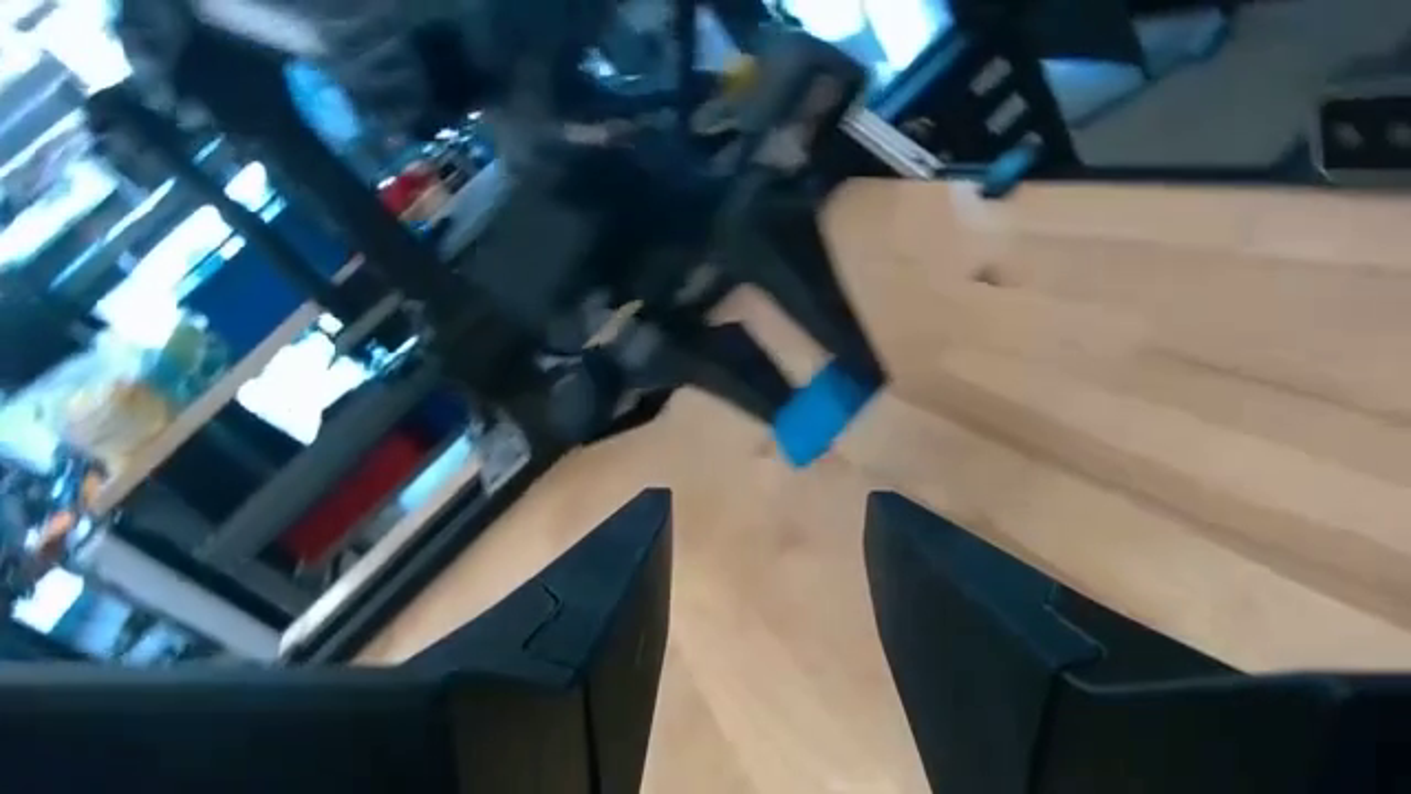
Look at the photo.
The physical length of the blue block at (821, 411) comes to roughly 1.4 inches.
The blue block at (821, 411) is roughly 0.9 inches across.
Measured from the camera, the blue block at (821, 411) is 9.9 inches away.
